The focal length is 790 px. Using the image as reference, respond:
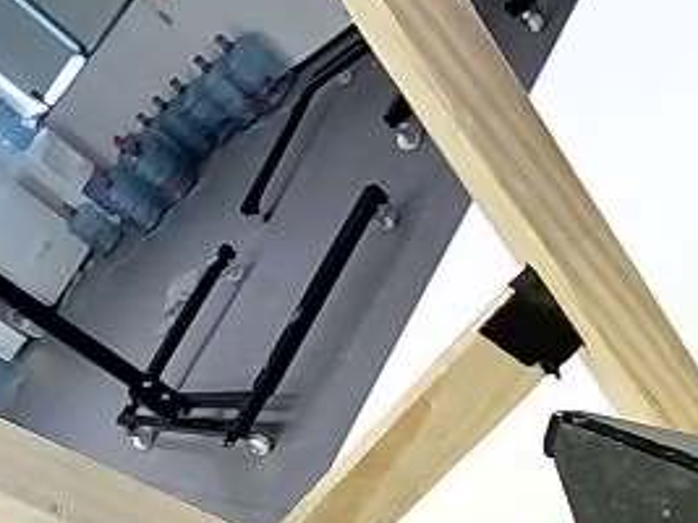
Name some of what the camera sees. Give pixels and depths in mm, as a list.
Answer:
- crossbar (403, 464): 231 mm

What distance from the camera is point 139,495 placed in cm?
22.5

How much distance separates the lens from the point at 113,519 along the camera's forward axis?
0.207 m

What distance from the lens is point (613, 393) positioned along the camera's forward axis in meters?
0.222

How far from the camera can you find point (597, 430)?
95 mm

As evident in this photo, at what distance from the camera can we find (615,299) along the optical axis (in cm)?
20.6
